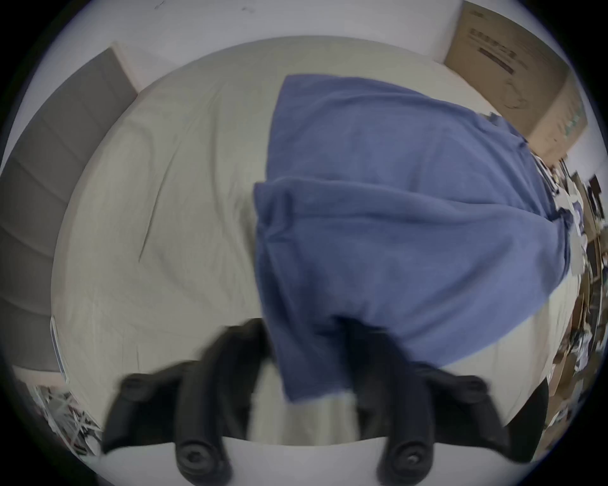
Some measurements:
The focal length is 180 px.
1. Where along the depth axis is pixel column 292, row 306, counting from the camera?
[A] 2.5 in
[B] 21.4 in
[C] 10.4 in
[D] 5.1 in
[D] 5.1 in
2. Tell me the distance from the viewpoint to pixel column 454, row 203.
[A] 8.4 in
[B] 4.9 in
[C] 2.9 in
[B] 4.9 in
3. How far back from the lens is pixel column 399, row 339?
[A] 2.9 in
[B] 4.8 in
[B] 4.8 in
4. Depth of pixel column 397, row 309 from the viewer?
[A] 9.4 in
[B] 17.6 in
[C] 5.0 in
[C] 5.0 in
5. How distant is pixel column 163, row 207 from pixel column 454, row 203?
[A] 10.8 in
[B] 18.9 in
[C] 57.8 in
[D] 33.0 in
[A] 10.8 in
